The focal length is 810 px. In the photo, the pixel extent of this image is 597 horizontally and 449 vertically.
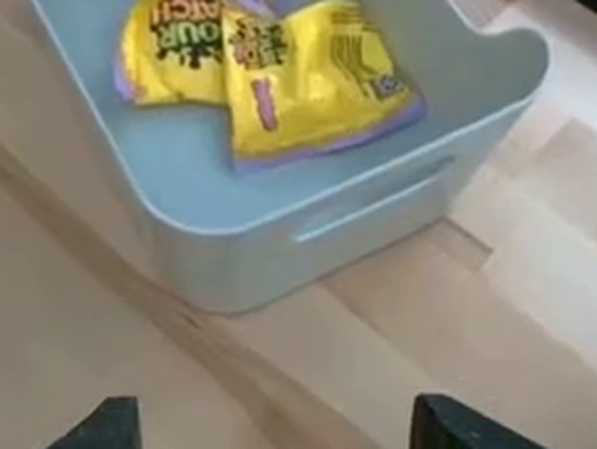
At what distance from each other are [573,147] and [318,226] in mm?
142

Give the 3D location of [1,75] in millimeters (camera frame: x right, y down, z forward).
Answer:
(-127, -63, 342)

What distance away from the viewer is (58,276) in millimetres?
299

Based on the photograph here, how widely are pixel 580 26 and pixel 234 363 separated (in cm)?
21.8

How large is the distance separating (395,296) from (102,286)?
0.110m

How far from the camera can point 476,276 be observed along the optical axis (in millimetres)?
314

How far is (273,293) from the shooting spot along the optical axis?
0.957ft

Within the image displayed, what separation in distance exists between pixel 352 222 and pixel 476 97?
2.99 inches

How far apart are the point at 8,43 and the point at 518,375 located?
251 mm

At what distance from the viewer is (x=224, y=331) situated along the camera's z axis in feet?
0.965

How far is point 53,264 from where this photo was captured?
0.301 metres

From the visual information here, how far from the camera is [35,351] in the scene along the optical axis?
0.284 m

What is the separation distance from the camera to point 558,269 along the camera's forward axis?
31.8cm

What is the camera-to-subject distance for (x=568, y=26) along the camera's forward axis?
376 mm

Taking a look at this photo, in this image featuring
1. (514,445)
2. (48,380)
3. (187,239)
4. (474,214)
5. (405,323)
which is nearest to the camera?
(514,445)

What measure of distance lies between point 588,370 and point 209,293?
140 millimetres

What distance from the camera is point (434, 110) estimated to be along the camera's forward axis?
0.332 m

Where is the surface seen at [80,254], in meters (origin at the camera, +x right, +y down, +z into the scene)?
(-0.084, 0.011, 0.305)

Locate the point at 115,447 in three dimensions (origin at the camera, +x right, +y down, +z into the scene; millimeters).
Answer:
(-20, 24, 85)

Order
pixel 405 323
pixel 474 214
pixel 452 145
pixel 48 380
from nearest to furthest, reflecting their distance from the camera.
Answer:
pixel 452 145 < pixel 48 380 < pixel 405 323 < pixel 474 214

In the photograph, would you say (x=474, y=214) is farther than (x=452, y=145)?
Yes

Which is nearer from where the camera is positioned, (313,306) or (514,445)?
(514,445)

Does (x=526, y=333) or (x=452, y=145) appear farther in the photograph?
(x=526, y=333)
